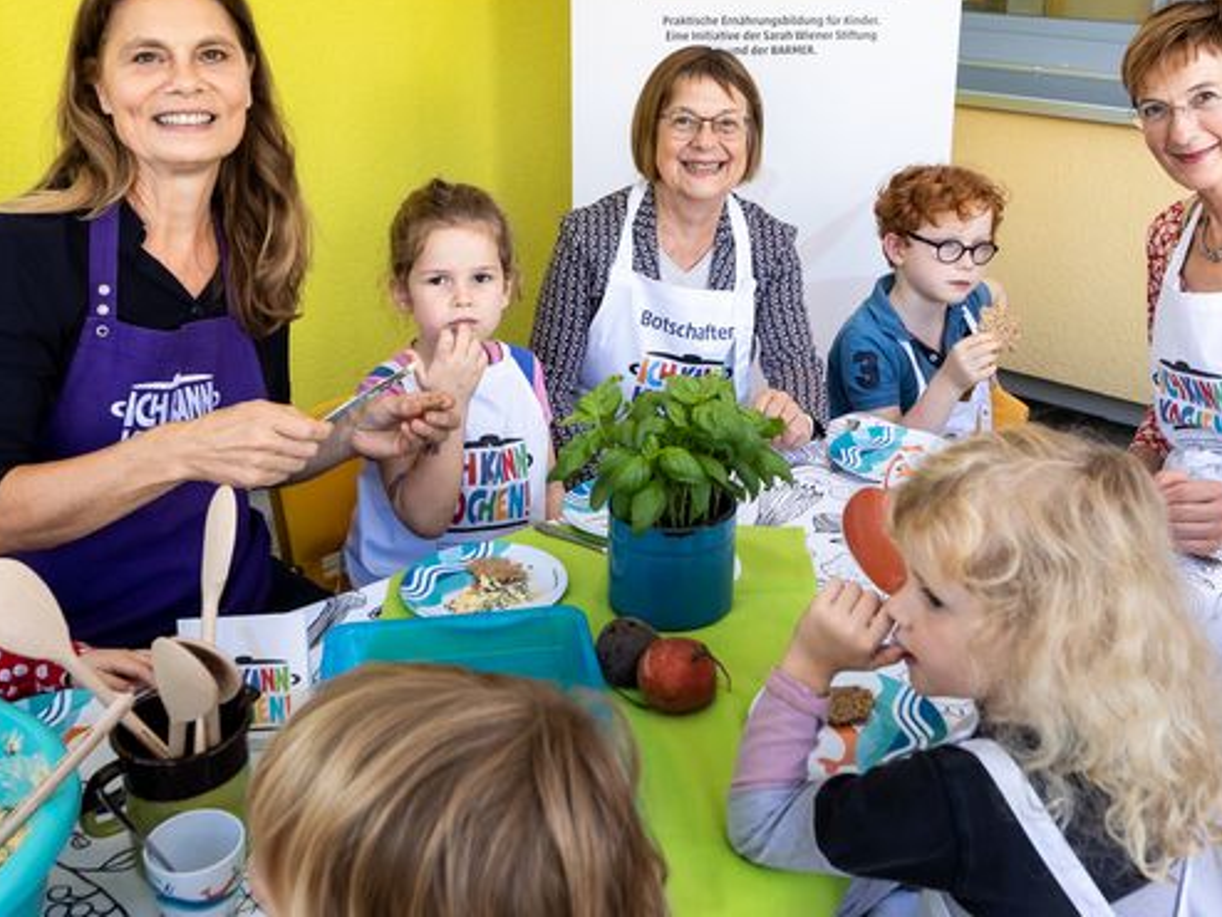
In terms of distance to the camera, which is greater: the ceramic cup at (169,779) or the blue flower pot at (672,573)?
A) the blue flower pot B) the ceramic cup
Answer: A
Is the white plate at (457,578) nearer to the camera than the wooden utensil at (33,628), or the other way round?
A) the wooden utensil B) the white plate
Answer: A
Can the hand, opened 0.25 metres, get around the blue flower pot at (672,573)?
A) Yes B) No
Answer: A
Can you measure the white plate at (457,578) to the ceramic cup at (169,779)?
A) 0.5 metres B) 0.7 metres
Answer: A
